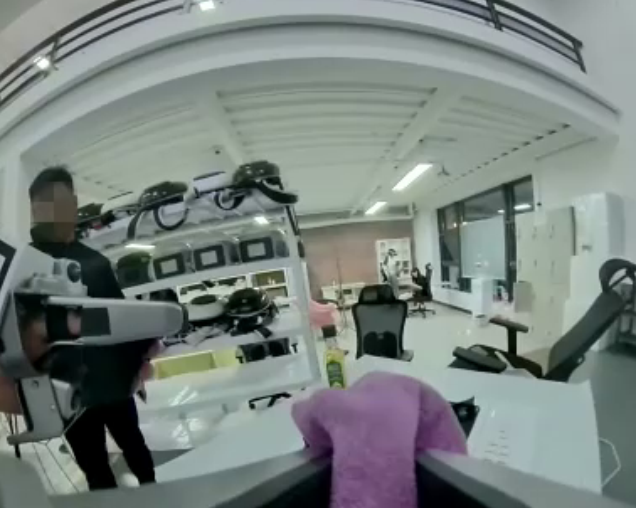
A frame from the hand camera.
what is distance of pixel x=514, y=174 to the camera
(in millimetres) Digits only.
3315
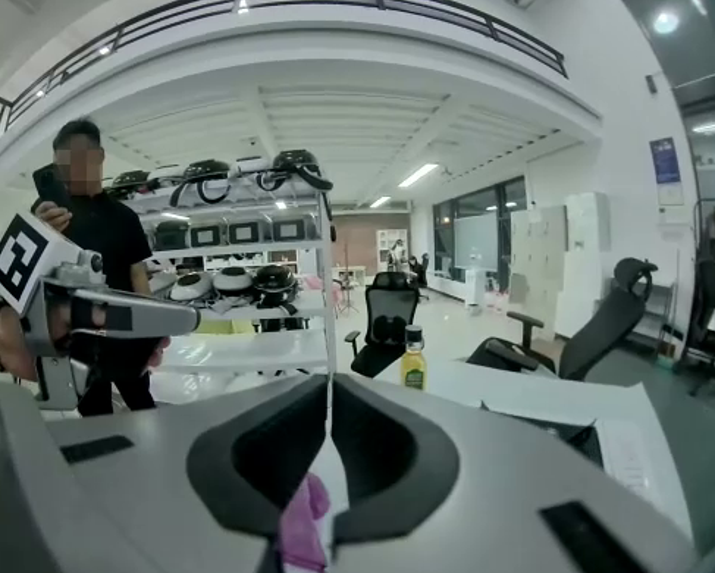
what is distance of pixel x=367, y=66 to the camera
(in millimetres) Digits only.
1093
